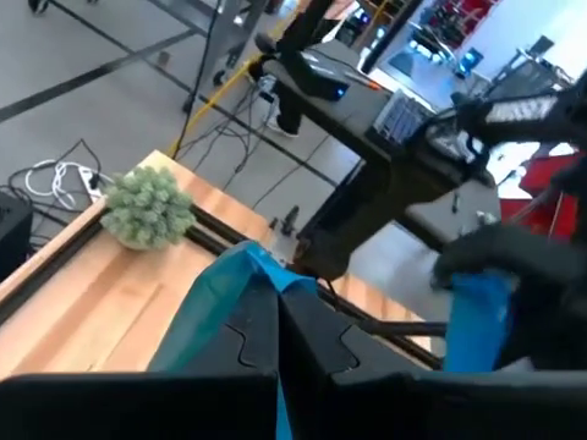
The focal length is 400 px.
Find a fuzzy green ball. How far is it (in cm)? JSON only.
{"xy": [146, 204], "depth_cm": 61.8}
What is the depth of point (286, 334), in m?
0.083
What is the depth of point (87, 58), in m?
2.514
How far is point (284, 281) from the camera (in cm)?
9.7
